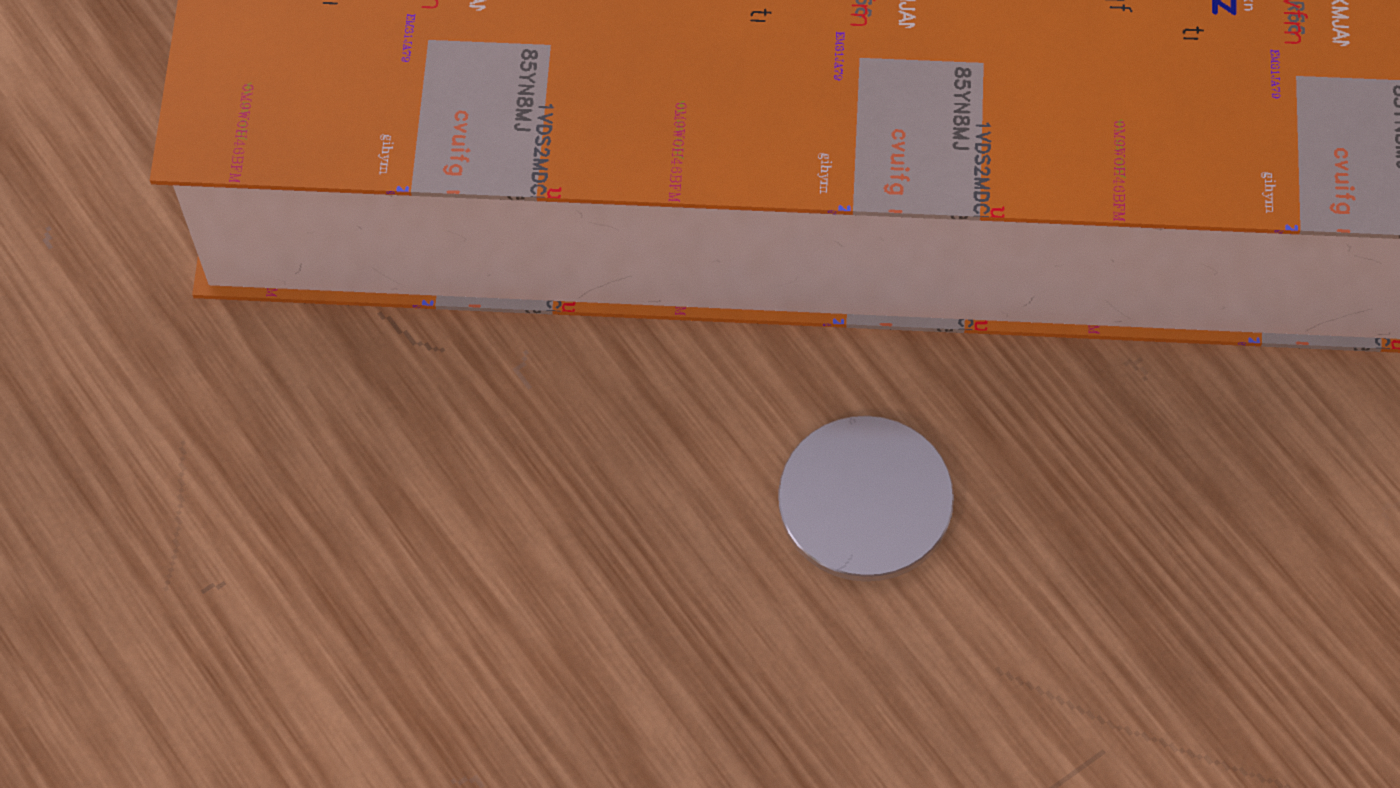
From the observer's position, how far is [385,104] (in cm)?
36.9

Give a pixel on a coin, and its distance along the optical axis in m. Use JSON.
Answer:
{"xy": [865, 498], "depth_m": 0.378}

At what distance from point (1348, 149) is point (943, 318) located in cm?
5.7

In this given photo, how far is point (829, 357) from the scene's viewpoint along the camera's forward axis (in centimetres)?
38.8

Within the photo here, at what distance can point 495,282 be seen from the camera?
1.272ft

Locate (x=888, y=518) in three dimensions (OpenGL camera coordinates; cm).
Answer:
(2.4, -1.6, -37.6)

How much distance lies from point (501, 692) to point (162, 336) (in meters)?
0.067

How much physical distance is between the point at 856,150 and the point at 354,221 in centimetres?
6.3

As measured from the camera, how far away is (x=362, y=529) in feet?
1.244

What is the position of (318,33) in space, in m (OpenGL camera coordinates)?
(-0.047, 0.045, -0.374)

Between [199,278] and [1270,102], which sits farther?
[199,278]

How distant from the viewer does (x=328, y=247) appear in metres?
0.382

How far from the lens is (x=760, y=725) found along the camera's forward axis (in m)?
0.367

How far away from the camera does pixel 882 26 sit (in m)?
0.373

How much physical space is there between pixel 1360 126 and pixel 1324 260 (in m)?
0.017

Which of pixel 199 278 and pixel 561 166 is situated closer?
pixel 561 166

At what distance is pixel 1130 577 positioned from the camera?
0.375 metres
